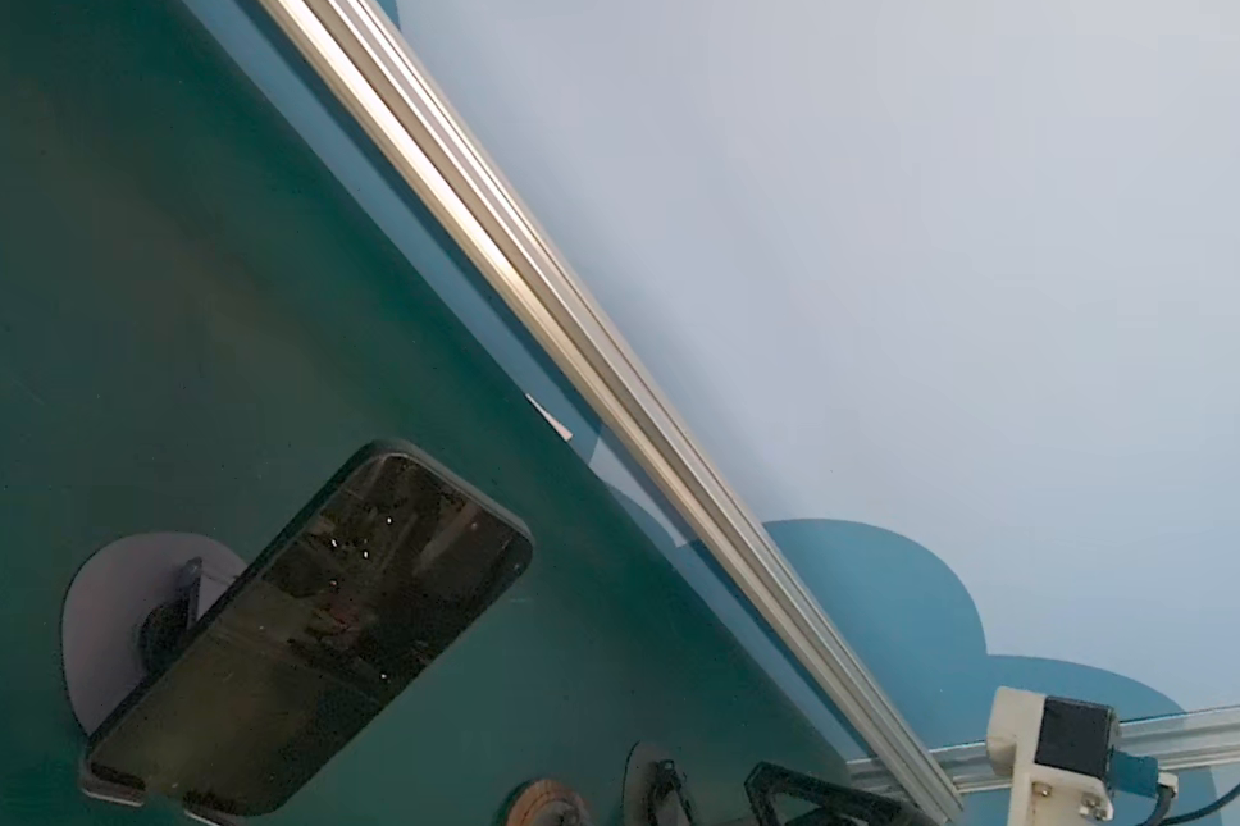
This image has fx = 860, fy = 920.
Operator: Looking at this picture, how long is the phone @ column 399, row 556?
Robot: Approximately 142 millimeters
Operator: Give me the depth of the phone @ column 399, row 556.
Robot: Approximately 260 millimeters
